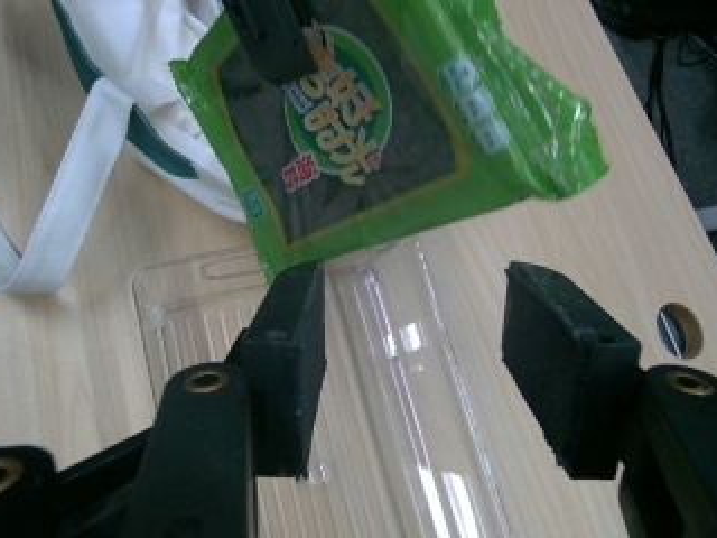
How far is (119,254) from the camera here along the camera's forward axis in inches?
12.52

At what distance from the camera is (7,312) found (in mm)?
292

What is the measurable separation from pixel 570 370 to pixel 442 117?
0.093 m

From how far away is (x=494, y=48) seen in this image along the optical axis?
13.3 centimetres

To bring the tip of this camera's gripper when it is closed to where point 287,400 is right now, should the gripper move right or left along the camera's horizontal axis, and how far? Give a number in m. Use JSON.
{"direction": "left", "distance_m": 0.023}

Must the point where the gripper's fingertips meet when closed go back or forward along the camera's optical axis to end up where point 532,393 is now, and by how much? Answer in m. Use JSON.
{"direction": "back", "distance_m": 0.024}

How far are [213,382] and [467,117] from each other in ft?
0.338

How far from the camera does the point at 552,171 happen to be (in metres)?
0.134

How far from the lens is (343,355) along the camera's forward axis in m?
0.333

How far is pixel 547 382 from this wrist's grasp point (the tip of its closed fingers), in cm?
3.8

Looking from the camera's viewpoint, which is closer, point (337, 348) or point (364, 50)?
point (364, 50)

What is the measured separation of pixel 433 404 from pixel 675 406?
11.25 inches

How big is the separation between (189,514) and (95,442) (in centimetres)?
27.9

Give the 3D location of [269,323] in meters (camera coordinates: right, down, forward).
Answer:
(-0.014, 0.009, 0.078)

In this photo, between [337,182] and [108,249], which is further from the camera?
[108,249]

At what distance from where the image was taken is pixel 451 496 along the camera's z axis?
0.321 metres

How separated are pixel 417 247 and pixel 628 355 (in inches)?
11.99

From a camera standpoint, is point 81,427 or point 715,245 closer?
point 81,427

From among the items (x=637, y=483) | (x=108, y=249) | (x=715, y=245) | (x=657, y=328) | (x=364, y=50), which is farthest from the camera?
(x=715, y=245)

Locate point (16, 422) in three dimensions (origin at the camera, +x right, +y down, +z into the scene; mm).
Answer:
(-191, 86, 276)

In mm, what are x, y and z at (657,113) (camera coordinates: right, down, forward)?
(907, -473, 1439)

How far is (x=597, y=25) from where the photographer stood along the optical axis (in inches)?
20.05

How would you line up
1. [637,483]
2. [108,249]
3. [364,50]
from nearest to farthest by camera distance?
[637,483]
[364,50]
[108,249]

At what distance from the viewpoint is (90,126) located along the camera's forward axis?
0.852ft

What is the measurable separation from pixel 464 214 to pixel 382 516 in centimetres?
23.2

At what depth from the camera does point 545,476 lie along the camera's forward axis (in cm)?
34.1

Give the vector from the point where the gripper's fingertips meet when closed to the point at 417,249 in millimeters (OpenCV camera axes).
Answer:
(33, -21, 260)
